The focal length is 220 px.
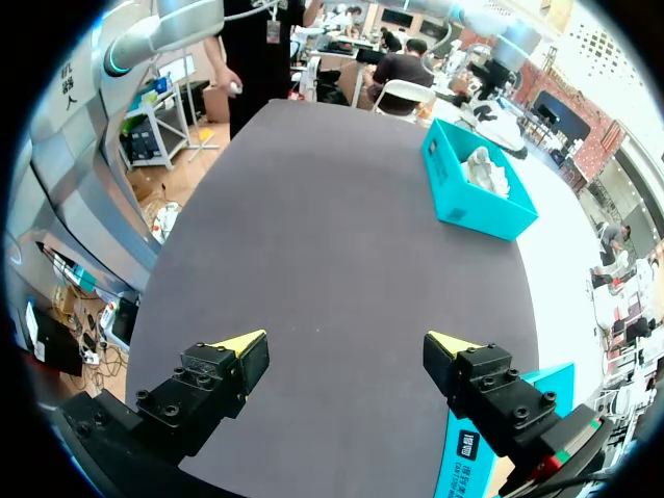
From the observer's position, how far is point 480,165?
553 mm

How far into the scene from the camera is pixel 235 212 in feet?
1.513

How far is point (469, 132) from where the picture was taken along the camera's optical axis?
23.18 inches

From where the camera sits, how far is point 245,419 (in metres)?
0.256

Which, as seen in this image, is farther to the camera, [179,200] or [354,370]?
[179,200]

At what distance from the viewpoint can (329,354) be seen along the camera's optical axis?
335 mm

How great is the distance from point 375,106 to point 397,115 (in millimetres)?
222

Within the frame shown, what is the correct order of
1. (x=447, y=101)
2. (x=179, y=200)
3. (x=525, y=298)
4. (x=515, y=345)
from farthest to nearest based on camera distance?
(x=447, y=101)
(x=179, y=200)
(x=525, y=298)
(x=515, y=345)

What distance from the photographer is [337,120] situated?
73.4cm

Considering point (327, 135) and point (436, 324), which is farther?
point (327, 135)

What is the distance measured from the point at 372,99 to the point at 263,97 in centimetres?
118.0

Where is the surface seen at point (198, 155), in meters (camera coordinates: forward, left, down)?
(1.681, 1.296, -0.899)

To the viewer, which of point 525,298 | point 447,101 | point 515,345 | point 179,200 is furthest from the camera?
point 447,101

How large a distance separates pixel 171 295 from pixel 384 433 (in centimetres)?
46.9

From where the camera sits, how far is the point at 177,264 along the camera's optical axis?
37.9cm

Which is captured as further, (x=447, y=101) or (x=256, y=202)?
(x=447, y=101)

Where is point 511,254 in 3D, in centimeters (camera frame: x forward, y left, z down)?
(49.9, -53.9, 1.1)

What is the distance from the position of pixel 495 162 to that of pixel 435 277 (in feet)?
1.911

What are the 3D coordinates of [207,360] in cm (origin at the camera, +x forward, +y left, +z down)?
(6.4, 4.7, 4.0)

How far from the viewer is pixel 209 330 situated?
0.327 m

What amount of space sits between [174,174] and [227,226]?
177.4 centimetres

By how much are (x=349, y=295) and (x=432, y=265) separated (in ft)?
0.663

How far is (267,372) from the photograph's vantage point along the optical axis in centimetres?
30.6
